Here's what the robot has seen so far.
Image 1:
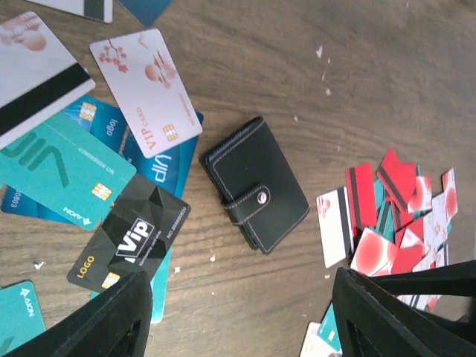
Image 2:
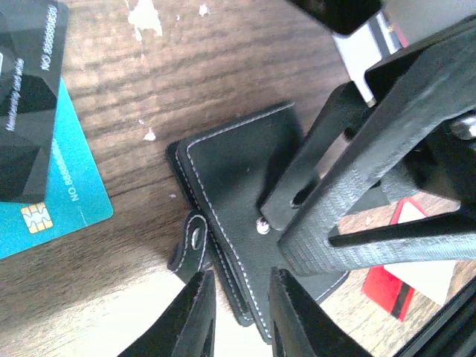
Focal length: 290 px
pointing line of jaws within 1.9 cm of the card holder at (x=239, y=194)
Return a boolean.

true

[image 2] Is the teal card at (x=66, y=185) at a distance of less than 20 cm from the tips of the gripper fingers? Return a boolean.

true

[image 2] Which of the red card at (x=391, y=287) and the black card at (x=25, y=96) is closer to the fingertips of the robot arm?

Looks like the black card.

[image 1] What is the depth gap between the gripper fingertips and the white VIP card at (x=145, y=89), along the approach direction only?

Something like 15.3 cm.

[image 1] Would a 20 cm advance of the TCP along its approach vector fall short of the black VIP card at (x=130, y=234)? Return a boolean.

false

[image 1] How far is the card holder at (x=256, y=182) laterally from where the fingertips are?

For the card holder at (x=256, y=182): 1.3 cm to the right.

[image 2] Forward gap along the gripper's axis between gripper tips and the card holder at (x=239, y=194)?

Looks like 5.0 cm.

